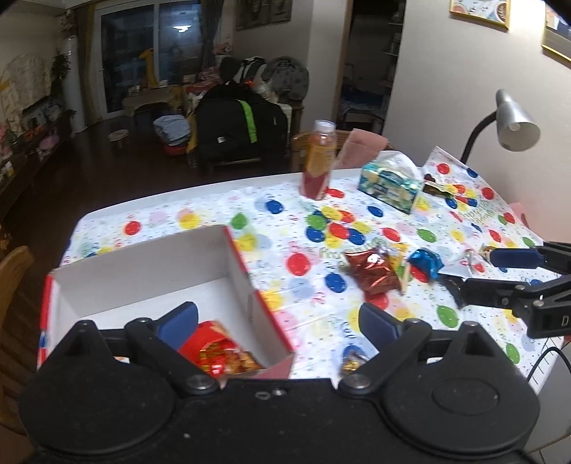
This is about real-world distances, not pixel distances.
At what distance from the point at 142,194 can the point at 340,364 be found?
1.978 metres

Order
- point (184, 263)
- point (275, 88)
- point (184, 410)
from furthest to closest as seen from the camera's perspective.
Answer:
point (275, 88)
point (184, 263)
point (184, 410)

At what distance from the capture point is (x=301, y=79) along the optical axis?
1.821 meters

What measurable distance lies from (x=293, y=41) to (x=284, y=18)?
1.176 ft

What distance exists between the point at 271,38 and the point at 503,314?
2.988 metres

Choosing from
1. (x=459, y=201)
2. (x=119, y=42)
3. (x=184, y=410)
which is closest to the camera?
(x=184, y=410)

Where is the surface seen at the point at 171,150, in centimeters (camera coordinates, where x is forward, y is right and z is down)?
(226.1, -102.2, -86.9)

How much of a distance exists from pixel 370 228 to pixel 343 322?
252 mm

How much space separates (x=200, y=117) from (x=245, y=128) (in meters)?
0.344

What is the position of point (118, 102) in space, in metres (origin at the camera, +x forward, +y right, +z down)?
(3.495, -2.792, -2.422)

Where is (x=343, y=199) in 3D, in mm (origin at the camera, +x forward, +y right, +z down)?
(629, 153, -105)

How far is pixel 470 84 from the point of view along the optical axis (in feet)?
2.316

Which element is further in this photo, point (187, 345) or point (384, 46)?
point (384, 46)

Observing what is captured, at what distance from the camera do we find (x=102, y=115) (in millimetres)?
3467

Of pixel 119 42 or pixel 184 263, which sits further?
pixel 119 42

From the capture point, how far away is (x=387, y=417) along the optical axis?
0.153 feet

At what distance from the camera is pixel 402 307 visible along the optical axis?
0.401 metres

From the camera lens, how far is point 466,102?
2.482ft

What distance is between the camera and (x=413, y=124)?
1067 millimetres

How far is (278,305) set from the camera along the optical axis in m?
0.393

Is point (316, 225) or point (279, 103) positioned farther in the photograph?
point (279, 103)

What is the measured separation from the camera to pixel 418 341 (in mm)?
75

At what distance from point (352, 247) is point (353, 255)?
7.3cm
